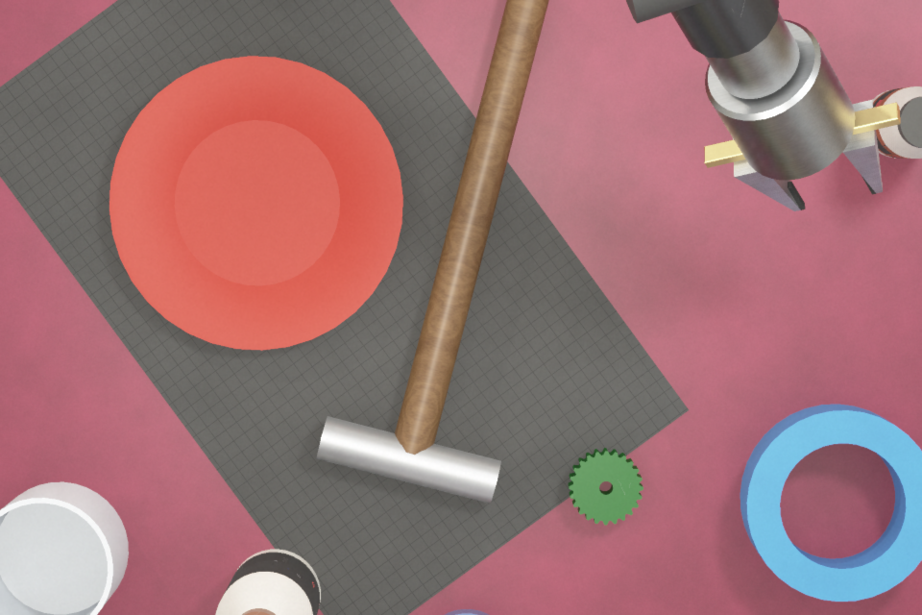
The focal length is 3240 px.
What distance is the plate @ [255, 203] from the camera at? 6.5 feet
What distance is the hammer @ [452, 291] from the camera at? 6.5 feet
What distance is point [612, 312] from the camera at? 6.5 feet
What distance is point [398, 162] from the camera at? 6.5 feet
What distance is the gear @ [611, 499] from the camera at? 6.5 feet
